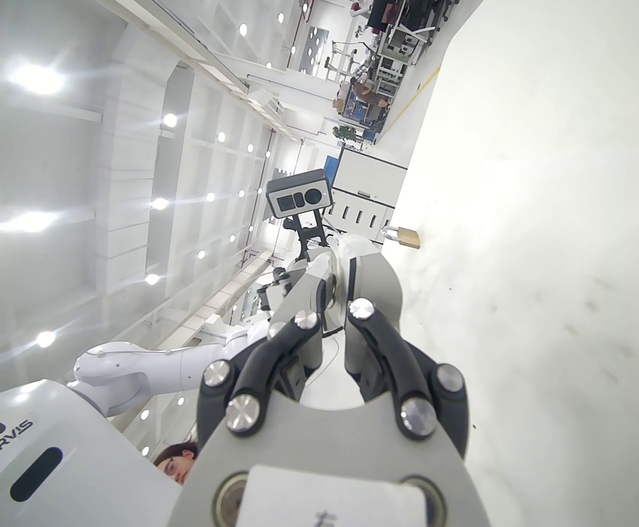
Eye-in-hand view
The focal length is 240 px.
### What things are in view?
A gripper, a padlock on a white surface, a white robot arm, a camera-like device on a stand, ceiling lights, a plant and part of a person's face.

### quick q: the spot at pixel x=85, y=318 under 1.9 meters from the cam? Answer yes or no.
No

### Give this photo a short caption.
A robot gripper reaches over a white surface in a large, brightly lit indoor space.

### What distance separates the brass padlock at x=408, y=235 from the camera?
0.41 meters

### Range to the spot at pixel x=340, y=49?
5.89 meters

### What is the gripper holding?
Nothing that can be seen

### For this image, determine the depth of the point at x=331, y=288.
0.12 meters

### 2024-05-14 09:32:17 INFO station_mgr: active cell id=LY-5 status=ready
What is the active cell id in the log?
LY-5

